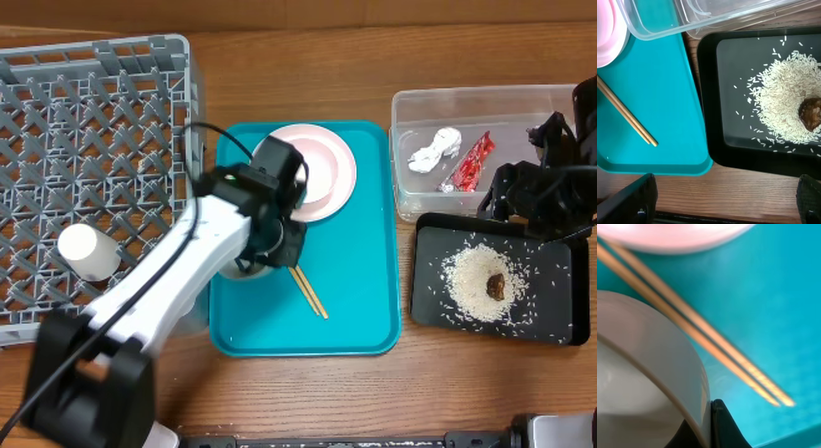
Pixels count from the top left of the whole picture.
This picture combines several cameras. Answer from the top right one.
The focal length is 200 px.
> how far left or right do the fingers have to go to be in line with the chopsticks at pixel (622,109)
Left: 0.193 meters.
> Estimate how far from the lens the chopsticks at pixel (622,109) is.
0.370 meters.
